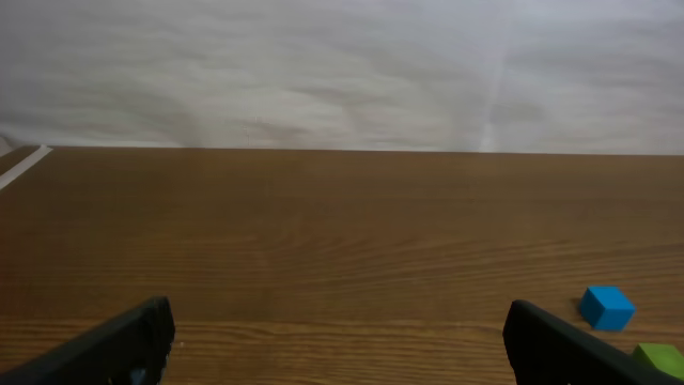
Do we move right or left to line up with the green cube? -> right
how far till the fingertips are even with the green cube -> 11.6 cm
